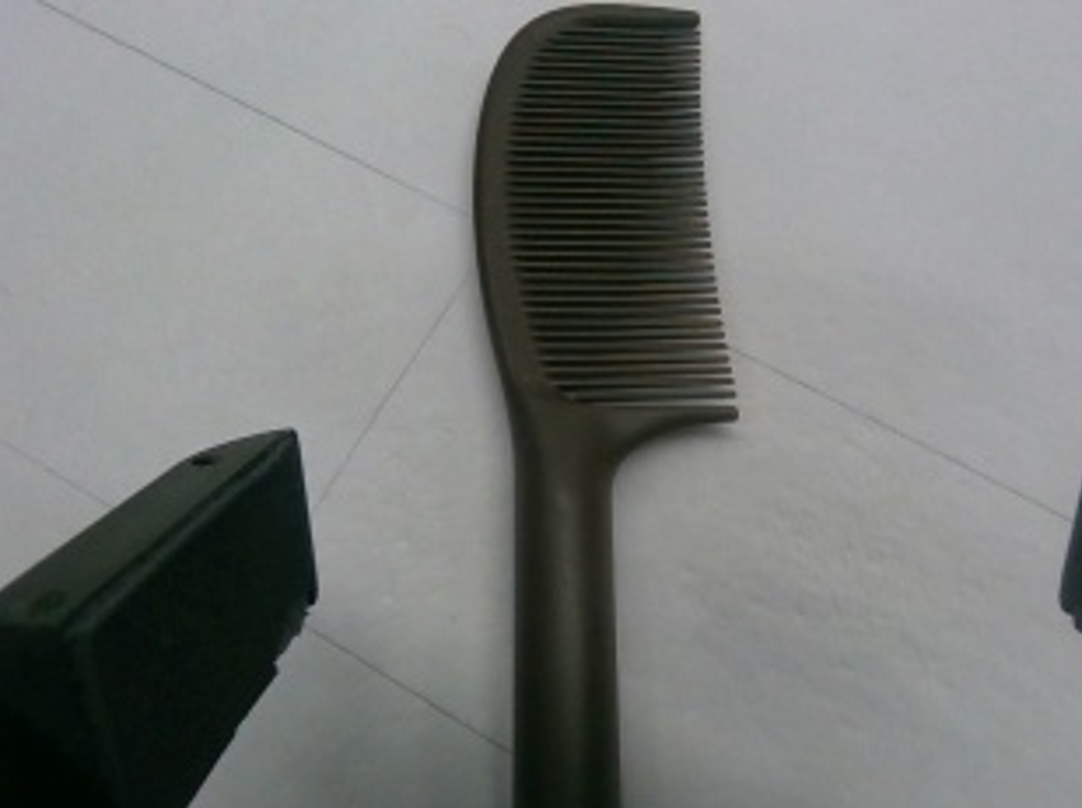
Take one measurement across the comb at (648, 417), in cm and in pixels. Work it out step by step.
True span ≈ 4.7 cm
Edges: (511, 426), (738, 412)
Span in pixels = √((738 − 511)² + (426 − 412)²) = 227 px
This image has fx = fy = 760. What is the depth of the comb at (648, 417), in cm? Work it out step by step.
Depth = focal length × true span / span in pixels = 760 × 4.7 / 227 = 15.7 cm
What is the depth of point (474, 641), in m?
0.150
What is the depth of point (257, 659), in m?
0.074
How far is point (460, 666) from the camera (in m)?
0.149
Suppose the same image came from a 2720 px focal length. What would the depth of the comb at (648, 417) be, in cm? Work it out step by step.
Depth = focal length × true span / span in pixels = 2720 × 4.7 / 227 = 56.3 cm
